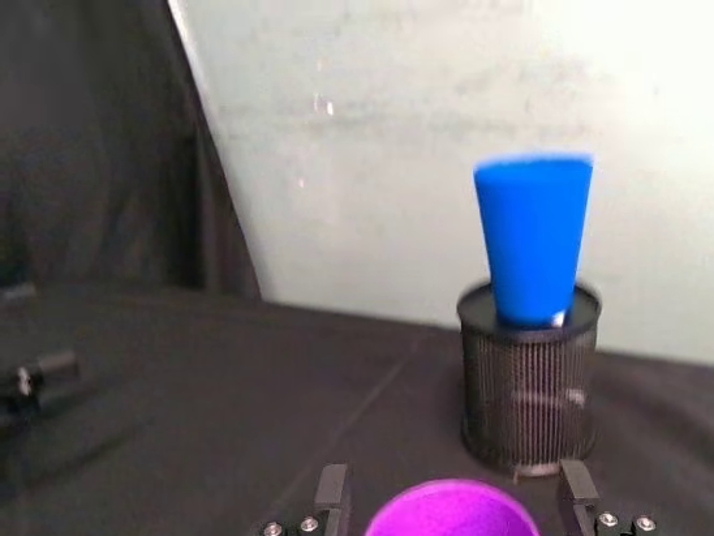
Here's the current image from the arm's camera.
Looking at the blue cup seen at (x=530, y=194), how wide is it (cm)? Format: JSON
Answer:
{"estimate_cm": 5}
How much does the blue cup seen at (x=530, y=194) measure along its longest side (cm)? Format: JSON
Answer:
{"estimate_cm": 10}
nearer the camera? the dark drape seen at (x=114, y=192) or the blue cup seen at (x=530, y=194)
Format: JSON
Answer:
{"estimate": "blue cup"}
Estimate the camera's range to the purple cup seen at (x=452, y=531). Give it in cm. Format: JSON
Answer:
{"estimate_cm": 21}
